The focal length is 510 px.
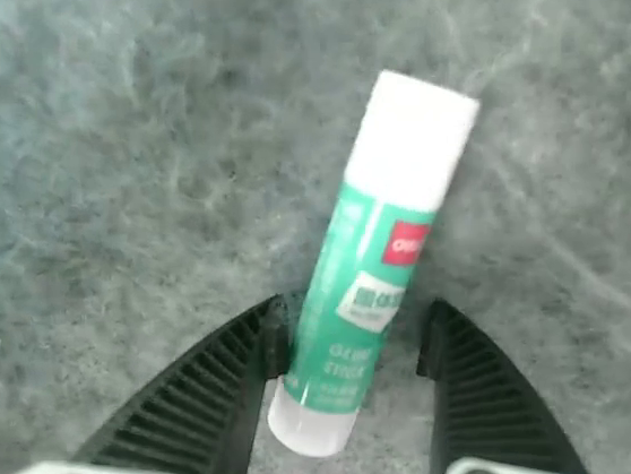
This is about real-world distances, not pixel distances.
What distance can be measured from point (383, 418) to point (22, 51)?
0.14 metres

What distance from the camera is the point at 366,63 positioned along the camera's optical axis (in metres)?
0.12

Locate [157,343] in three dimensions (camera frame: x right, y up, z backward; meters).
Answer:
(-0.046, -0.031, -0.149)

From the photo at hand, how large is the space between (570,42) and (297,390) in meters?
0.11

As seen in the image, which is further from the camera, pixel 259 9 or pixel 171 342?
pixel 171 342

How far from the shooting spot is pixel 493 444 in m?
0.09

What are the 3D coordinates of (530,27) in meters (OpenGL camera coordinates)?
(0.048, 0.047, -0.113)

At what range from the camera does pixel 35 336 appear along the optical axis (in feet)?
0.50

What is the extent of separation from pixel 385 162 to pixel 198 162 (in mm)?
49

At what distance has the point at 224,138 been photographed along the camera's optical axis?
5.05 inches

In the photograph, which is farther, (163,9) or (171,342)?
(171,342)

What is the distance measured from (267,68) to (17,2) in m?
0.06

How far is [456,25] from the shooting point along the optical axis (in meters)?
0.12

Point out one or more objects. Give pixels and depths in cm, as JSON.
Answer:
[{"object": "glue stick", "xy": [394, 212], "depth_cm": 11.3}]

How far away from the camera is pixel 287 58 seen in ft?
0.40

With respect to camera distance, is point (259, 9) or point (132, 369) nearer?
point (259, 9)

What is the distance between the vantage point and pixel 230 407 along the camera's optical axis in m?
0.10

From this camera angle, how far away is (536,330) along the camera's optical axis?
0.442ft
